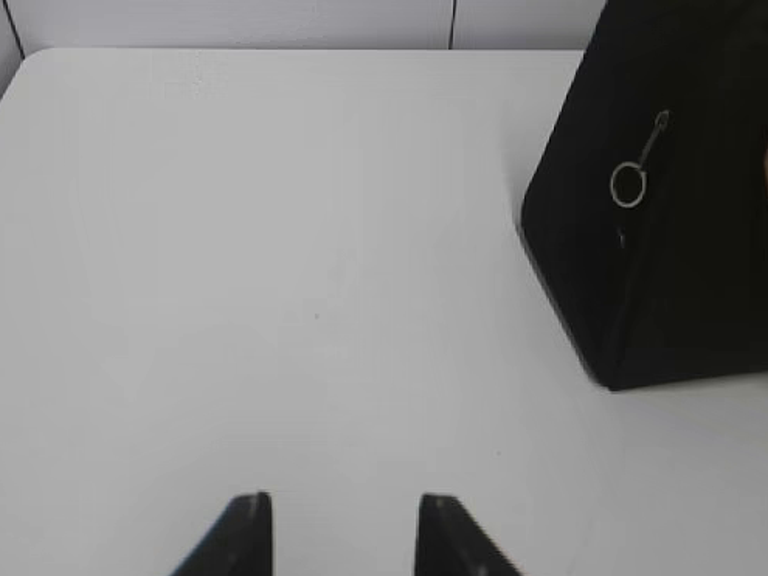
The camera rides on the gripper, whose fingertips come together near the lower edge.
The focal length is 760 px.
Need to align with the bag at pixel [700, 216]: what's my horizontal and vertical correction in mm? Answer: right: 151 / up: 9
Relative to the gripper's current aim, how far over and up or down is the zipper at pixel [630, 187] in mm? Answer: right: 131 / up: 16
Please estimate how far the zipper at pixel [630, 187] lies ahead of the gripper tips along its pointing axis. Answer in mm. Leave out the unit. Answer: 245
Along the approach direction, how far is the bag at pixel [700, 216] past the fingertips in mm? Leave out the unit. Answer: 216
